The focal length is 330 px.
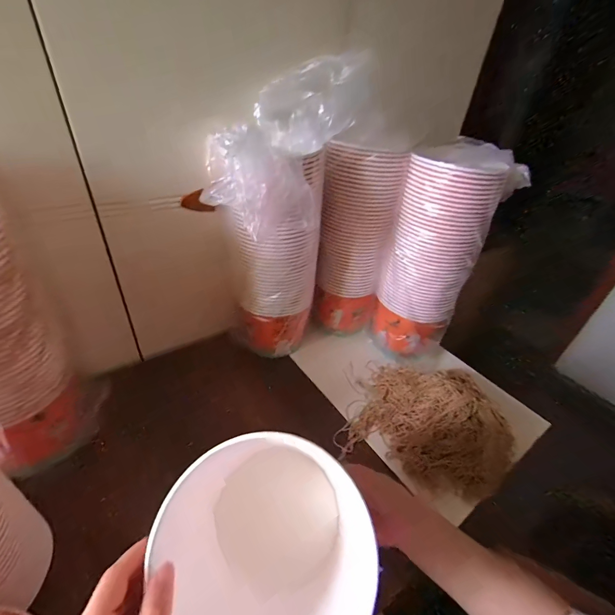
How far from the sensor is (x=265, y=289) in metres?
0.607

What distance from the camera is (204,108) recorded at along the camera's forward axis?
31.33 inches

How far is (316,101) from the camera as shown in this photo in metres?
0.475

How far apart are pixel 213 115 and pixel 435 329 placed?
731mm

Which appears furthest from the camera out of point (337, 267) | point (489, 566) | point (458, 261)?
point (337, 267)

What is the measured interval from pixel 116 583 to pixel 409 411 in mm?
516

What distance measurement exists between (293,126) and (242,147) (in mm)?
133

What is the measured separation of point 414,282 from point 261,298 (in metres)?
0.303

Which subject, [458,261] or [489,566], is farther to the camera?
[458,261]

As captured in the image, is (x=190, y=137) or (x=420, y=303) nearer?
(x=420, y=303)

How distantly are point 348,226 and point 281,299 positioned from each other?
0.196m

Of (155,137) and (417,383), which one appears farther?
(155,137)

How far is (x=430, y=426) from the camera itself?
1.880ft

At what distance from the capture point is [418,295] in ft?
2.167

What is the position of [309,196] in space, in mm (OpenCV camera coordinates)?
(3, -161, 475)

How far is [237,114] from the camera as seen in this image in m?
0.789

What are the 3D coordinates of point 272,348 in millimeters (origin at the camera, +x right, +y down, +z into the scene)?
(-73, 87, 688)

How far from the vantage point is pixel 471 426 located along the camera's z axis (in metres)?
0.565

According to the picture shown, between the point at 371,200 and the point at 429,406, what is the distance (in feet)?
1.318

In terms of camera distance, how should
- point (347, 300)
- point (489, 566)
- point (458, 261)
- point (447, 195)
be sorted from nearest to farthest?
point (489, 566), point (447, 195), point (458, 261), point (347, 300)

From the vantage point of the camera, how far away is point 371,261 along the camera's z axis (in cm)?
67.7

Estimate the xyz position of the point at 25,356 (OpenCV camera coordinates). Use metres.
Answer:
(-0.351, 0.060, 0.407)

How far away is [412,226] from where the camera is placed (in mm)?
597
